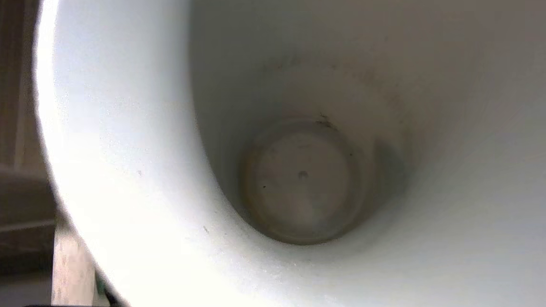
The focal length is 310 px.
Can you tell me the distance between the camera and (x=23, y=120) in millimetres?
215

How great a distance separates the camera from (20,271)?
467 millimetres

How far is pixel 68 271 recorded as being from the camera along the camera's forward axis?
0.237m

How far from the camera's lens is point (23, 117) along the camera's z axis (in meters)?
0.216
